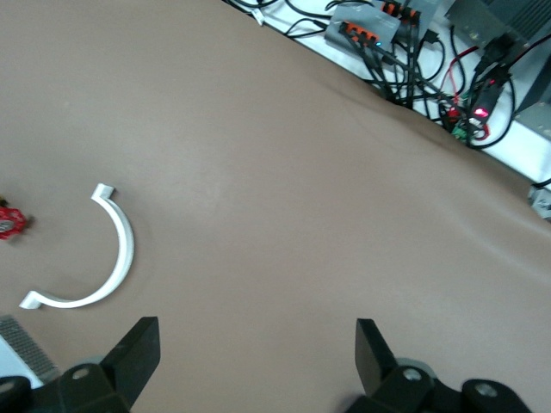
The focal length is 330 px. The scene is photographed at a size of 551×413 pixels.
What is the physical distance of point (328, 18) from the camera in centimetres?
50.7

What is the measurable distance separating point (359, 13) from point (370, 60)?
0.064 m

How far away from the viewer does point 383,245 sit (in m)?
0.475

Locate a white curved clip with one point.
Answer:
[126, 250]

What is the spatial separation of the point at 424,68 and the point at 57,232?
0.597 meters

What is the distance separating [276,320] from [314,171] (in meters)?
0.219

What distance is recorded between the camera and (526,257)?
1.538 ft

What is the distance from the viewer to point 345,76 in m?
0.500

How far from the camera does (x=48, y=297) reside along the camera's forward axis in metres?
0.468

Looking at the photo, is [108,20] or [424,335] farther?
[108,20]

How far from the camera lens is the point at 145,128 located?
49.6 cm

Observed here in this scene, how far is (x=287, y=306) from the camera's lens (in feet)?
1.536

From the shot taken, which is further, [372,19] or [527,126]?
[527,126]

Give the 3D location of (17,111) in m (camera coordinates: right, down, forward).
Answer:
(-0.394, -0.150, 0.500)

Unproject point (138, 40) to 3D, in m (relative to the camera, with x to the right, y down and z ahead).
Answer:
(-0.216, -0.261, 0.510)

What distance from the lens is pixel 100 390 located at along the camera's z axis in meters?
0.094

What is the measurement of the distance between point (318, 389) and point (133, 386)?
1.292 feet
